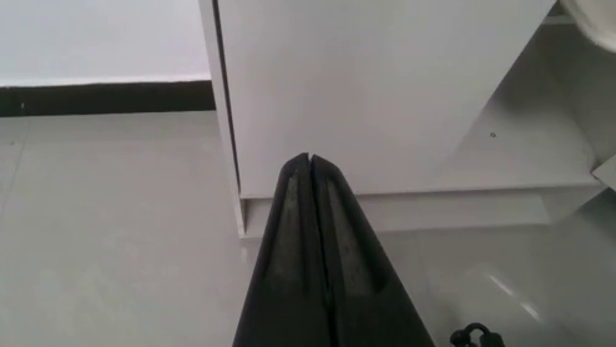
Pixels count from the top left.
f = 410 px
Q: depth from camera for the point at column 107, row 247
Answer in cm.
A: It's roughly 57.7 centimeters from the lens.
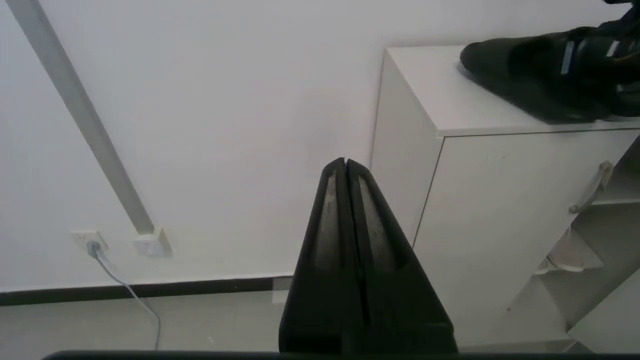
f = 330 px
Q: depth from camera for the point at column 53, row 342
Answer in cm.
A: It's roughly 89.3 centimeters from the lens.
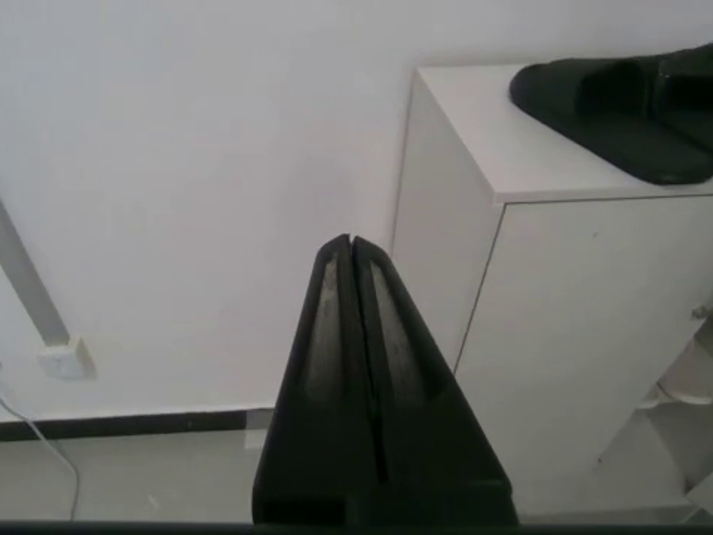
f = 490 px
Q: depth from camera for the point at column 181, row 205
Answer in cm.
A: It's roughly 63.8 centimeters from the lens.
